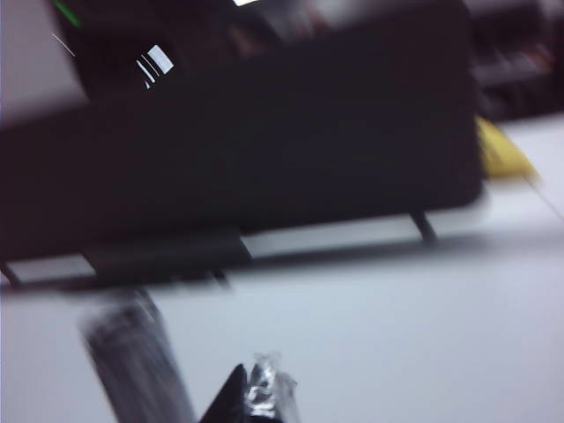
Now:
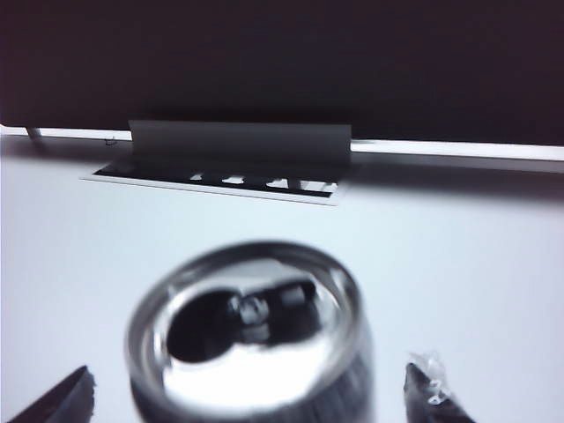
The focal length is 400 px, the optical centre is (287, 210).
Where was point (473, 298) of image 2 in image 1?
[287, 323]
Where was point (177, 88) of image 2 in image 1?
[117, 219]
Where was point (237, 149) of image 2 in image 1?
[163, 256]
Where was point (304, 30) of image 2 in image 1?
[197, 173]
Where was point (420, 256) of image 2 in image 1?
[267, 306]
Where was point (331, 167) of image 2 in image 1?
[229, 259]
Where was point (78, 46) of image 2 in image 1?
[41, 198]
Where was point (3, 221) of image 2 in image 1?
out of view
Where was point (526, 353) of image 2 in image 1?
[302, 344]
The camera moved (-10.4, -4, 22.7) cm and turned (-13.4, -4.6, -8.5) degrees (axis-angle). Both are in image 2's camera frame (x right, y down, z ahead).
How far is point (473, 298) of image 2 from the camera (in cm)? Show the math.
In image 1: (287, 323)
Lens distortion: small
With the camera's turn undone = (287, 323) rotated by (13.4, 4.6, 8.5) degrees = (309, 228)
Disparity in x = 309 - 473 = -164 px
Pixels from centre = 309 - 287 = 22 px
Depth = (focal length × move right - pixels from centre × move ahead) / disparity = (400 × (-10.4) - 22 × 22.7) / (-164) = (-4160 - 499.4) / (-164) = -4659.4 / (-164) = 28.4 cm
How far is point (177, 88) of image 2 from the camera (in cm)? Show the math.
In image 1: (117, 219)
Lens distortion: small
With the camera's turn undone = (117, 219) rotated by (13.4, 4.6, 8.5) degrees = (157, 102)
Disparity in x = 157 - 177 = -20 px
Pixels from centre = 157 - 287 = -130 px
Depth = (focal length × move right - pixels from centre × move ahead) / disparity = (400 × (-10.4) - (-130) × 22.7) / (-20) = (-4160 - (-2951)) / (-20) = -1209 / (-20) = 60.5 cm
